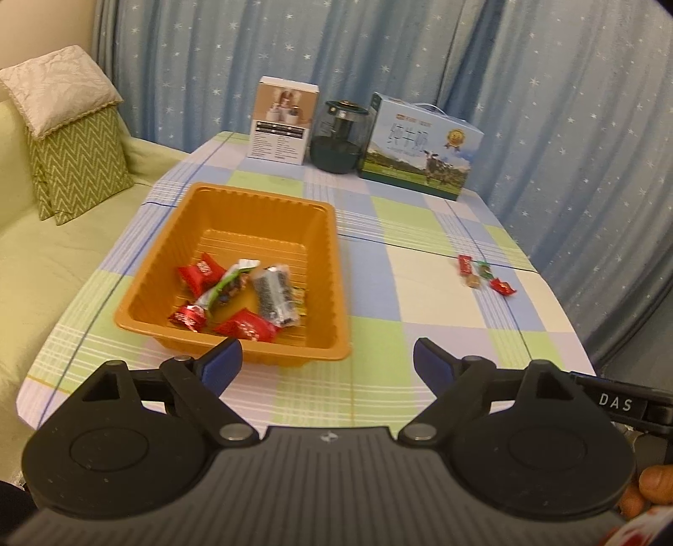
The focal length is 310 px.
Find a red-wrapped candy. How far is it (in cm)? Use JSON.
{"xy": [244, 325], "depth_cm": 30.1}
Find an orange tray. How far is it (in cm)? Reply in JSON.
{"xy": [232, 224], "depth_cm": 45.2}
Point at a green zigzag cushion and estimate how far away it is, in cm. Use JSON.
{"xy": [78, 165], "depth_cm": 81.3}
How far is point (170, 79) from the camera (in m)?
0.995
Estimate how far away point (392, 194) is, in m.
0.708
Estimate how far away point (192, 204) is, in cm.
40.1
